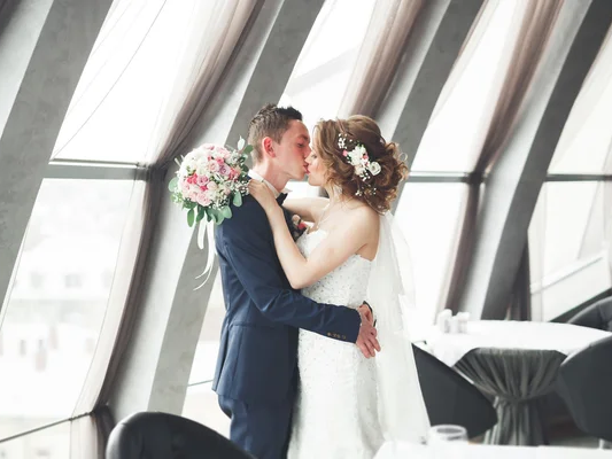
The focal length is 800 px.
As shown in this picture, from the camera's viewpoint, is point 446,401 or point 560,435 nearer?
point 446,401

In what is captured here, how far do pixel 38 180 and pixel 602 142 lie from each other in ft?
22.1

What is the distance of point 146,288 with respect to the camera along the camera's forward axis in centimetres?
473

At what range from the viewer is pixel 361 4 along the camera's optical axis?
5.51 metres

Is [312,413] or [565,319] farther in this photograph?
[565,319]

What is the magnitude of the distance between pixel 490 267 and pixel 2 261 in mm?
4721

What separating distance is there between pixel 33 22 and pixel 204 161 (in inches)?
41.0

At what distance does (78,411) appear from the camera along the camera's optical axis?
477cm

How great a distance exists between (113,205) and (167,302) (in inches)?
24.9

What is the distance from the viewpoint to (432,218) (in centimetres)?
731

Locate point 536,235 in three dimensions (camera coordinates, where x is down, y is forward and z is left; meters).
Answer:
(0.06, 7.66, -2.19)

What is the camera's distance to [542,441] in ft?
17.8

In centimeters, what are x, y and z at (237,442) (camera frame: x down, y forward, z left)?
(80, 302, 26)

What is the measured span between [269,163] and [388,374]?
98 cm

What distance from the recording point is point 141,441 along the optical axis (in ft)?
7.83

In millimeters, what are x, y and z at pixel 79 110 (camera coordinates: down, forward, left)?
(-584, 3936, 1111)

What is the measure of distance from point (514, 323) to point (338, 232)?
3.31 m

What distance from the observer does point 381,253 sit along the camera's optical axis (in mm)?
3169

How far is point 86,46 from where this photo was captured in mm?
3519

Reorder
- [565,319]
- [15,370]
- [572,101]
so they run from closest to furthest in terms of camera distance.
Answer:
[15,370] → [572,101] → [565,319]

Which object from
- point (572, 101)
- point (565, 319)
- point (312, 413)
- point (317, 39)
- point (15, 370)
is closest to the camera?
point (312, 413)

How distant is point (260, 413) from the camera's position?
9.89 ft
